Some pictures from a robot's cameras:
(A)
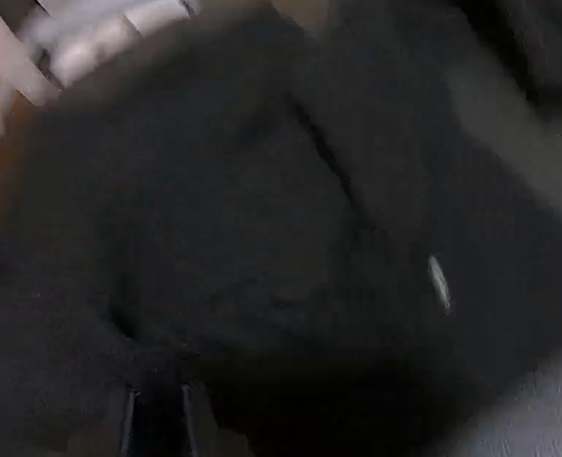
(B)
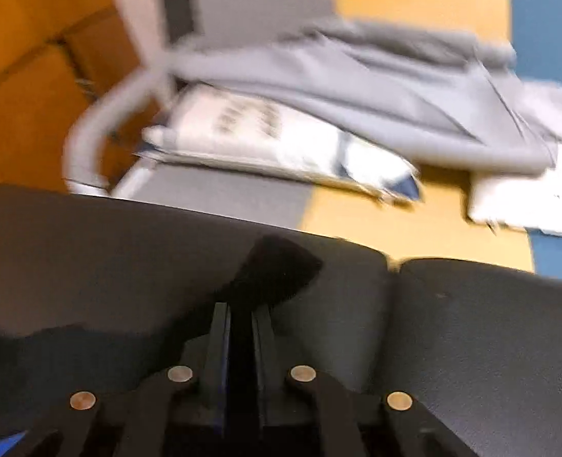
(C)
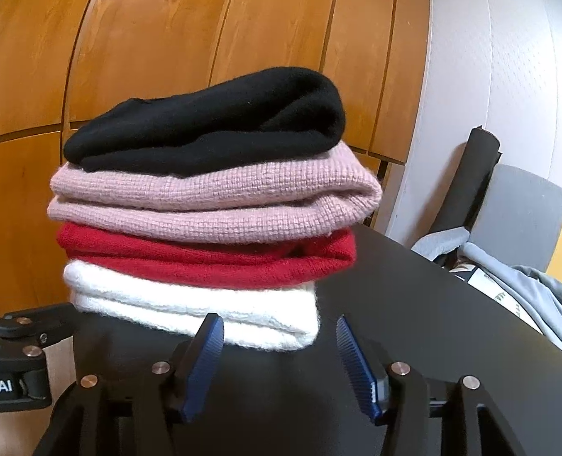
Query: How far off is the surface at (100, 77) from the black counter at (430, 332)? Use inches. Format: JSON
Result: {"value_in": 32.2}
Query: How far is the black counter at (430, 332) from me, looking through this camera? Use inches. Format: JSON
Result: {"value_in": 9.1}
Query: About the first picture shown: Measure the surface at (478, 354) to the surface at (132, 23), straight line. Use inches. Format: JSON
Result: {"value_in": 30.9}
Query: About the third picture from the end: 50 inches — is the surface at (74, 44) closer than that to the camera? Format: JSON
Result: {"value": true}
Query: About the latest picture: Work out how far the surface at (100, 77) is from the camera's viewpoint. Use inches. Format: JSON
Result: {"value_in": 17.3}
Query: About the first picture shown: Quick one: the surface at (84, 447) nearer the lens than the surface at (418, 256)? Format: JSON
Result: {"value": true}
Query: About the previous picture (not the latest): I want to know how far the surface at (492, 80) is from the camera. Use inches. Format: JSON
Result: {"value_in": 16.7}
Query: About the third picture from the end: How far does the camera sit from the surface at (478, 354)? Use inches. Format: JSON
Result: {"value_in": 5.7}
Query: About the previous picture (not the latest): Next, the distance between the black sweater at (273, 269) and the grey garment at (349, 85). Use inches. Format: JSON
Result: {"value_in": 14.6}
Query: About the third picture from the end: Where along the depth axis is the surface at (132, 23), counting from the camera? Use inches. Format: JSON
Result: {"value_in": 28.6}
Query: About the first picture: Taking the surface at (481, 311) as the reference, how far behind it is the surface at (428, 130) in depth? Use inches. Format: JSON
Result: {"value_in": 2.0}
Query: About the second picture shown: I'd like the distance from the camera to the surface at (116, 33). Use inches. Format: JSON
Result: {"value_in": 36.1}
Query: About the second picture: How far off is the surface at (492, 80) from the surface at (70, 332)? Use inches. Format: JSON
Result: {"value_in": 27.2}
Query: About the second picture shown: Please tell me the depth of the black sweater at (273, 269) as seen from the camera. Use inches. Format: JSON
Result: {"value_in": 8.4}
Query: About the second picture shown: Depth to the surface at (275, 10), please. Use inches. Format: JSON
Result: {"value_in": 23.3}
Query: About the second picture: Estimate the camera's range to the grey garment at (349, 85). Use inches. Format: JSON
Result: {"value_in": 18.0}
